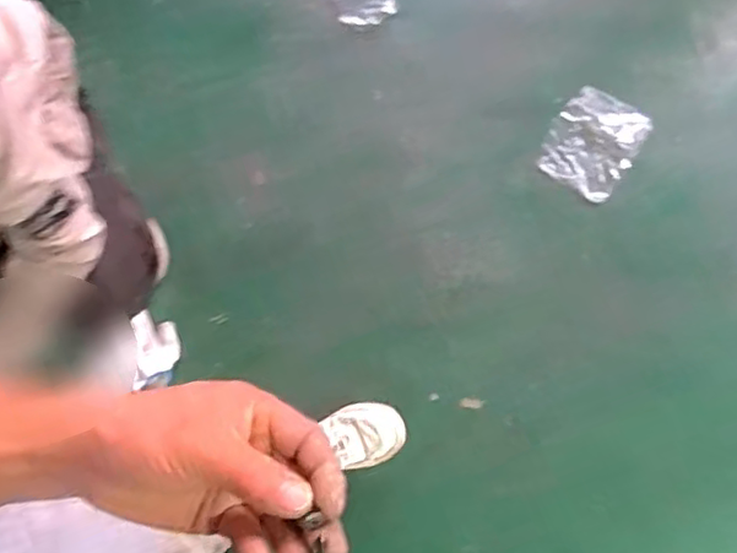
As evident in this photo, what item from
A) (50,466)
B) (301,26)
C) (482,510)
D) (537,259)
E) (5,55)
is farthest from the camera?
(301,26)

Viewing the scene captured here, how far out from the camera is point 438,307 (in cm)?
134.9

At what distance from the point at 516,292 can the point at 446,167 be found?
0.906 feet

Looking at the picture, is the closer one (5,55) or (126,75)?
(5,55)

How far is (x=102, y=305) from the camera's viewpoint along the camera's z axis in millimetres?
1035

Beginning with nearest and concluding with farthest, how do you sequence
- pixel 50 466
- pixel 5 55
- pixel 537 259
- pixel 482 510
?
pixel 50 466 → pixel 5 55 → pixel 482 510 → pixel 537 259

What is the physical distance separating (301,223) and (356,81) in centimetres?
31.4

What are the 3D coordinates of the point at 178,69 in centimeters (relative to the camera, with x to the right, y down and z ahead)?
(-37.6, -40.9, 147.7)

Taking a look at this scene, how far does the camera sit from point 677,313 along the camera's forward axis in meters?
1.355

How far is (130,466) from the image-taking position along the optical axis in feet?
1.153

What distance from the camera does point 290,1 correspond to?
1.517 metres

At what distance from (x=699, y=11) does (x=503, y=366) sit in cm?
85.0

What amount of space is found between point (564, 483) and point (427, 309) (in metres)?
0.399

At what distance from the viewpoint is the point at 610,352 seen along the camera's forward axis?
1.335 m

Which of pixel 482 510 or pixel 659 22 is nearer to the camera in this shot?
pixel 482 510

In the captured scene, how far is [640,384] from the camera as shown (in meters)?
1.326

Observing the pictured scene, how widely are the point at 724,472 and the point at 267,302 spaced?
89.8 cm

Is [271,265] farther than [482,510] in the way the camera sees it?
Yes

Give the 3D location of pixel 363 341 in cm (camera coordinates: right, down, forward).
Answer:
(-0.8, 12.3, 135.5)

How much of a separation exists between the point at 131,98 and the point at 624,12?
1010mm

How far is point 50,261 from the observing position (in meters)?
0.878

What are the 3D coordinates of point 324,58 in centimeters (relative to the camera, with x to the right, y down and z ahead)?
(-8.7, -43.8, 148.9)

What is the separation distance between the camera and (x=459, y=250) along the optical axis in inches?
54.02
